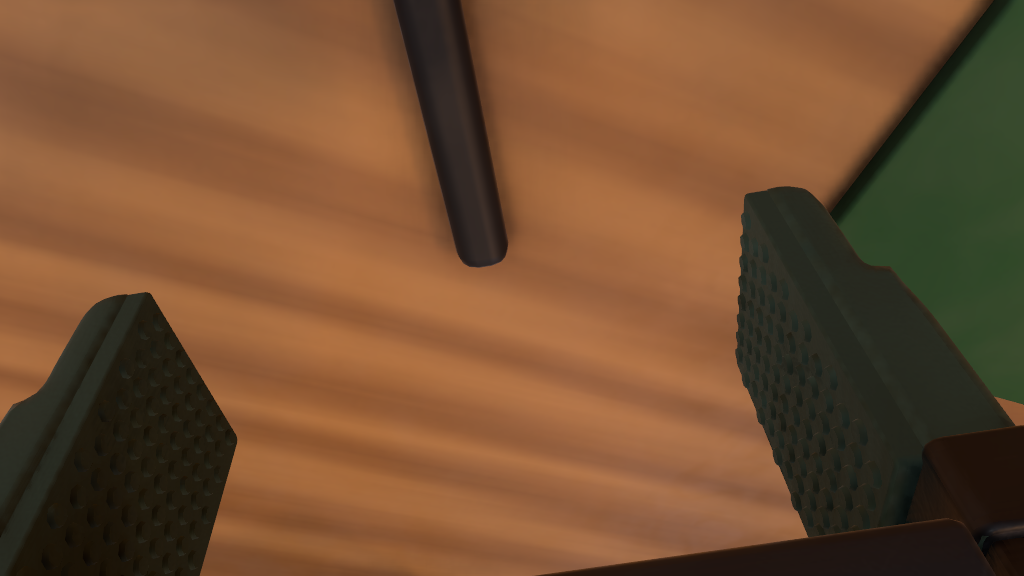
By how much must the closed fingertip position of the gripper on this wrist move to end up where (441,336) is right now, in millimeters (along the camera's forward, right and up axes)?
(161, -19, -12)

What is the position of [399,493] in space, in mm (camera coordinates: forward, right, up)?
(353, -53, -96)

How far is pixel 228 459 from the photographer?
5.49 inches

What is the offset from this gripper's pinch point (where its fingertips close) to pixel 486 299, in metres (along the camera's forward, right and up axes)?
(0.150, -0.001, 0.003)

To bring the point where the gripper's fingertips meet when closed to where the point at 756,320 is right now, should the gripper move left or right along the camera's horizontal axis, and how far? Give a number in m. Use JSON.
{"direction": "right", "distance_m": 0.047}

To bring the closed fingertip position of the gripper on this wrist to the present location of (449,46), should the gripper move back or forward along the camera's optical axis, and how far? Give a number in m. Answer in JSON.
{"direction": "forward", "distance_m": 0.074}

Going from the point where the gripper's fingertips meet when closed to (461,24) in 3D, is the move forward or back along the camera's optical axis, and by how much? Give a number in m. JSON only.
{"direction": "forward", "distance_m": 0.074}

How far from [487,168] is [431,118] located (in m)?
0.024

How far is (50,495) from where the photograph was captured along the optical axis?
0.300ft

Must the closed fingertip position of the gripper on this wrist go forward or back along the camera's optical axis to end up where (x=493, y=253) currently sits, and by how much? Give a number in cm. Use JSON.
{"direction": "forward", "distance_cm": 12.0}

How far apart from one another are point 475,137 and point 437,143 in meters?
0.011

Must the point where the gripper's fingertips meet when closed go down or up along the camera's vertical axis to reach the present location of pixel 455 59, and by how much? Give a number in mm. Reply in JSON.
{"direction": "up", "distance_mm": 70}

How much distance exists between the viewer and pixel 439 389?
12.21 inches

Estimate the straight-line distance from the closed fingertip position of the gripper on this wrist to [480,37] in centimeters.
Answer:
11.8

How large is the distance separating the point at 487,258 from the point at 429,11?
83mm

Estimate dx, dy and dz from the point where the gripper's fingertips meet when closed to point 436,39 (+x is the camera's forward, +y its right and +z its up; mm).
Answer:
(72, -12, 74)

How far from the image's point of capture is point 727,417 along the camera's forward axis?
0.334 metres

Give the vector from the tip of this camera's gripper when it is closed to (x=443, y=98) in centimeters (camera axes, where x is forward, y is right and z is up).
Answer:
(8.3, -1.1, 6.1)

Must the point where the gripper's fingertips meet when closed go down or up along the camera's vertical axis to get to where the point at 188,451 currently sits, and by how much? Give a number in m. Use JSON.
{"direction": "down", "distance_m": 0.020}

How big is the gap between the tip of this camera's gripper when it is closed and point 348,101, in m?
0.123
